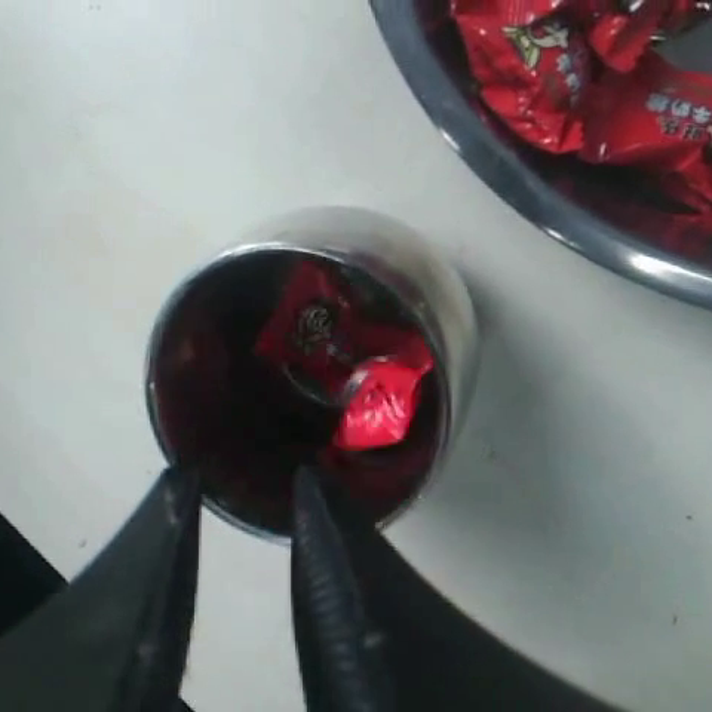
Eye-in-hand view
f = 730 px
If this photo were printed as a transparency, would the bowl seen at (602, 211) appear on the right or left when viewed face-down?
Left
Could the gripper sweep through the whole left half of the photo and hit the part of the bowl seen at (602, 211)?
No
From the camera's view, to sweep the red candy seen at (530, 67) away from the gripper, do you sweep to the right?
Yes
